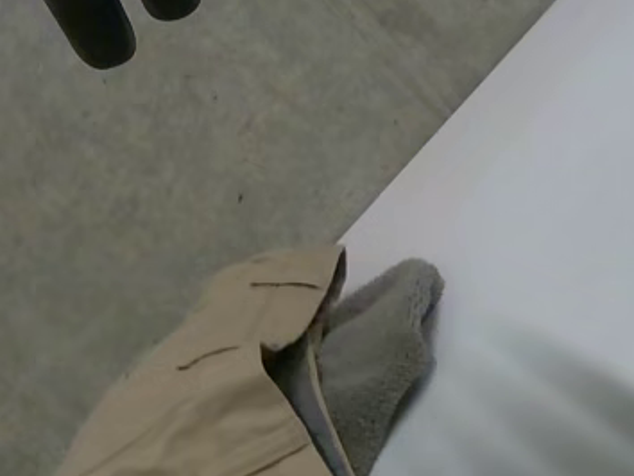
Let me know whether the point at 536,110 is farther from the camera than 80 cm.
no
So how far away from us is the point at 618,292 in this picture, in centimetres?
31.7
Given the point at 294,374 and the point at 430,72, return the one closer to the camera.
point at 294,374
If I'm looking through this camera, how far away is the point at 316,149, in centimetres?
69.2
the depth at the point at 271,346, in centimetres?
37.5
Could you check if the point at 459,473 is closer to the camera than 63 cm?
yes
